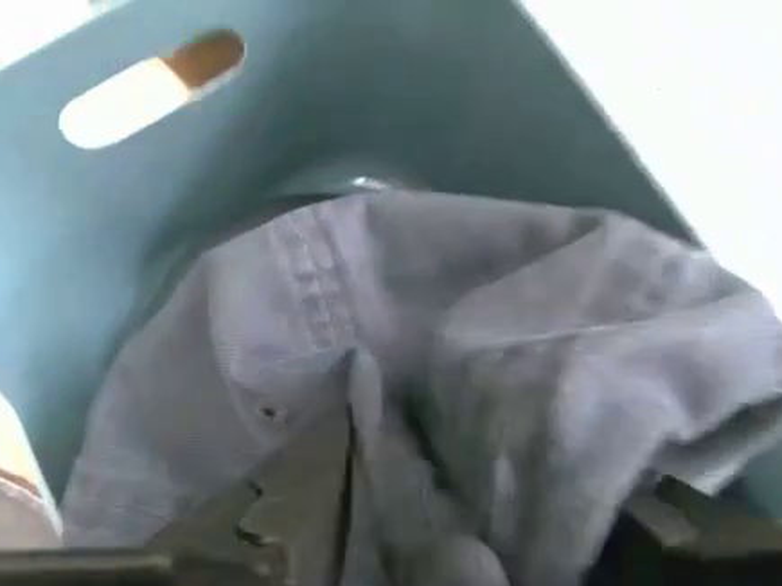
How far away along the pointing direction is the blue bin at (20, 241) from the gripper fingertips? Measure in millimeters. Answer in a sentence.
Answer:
In the pointing direction, the distance still to close between the jaws and the blue bin at (20, 241) is 87 millimeters.
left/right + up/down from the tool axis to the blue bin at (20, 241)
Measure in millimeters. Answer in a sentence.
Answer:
The end effector points straight at the blue bin at (20, 241) after shifting 128 millimeters left and 16 millimeters up.
